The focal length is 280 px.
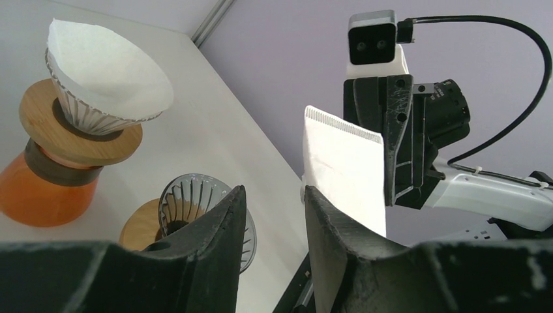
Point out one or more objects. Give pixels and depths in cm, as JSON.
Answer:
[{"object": "wooden collar", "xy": [141, 225], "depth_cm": 27.6}]

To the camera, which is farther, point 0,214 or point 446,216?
point 446,216

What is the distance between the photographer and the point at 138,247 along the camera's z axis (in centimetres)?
26.2

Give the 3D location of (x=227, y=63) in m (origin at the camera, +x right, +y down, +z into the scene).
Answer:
(-0.160, -0.299, 0.892)

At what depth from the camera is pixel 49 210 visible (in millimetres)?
296

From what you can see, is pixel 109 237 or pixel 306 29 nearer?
pixel 109 237

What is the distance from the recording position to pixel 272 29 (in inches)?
32.04

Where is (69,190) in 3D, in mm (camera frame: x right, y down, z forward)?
(-216, 34, 287)

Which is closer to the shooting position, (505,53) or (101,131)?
(101,131)

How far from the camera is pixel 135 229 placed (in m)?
0.27

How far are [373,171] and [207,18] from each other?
85.8cm

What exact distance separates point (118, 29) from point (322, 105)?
540mm

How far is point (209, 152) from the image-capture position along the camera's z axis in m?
0.59

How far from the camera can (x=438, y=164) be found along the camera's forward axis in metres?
0.38

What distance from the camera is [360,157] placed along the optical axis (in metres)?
0.18

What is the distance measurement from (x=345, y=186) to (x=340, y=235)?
0.08m

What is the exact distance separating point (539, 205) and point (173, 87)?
0.69m

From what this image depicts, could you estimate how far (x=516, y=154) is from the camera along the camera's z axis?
65.5 centimetres
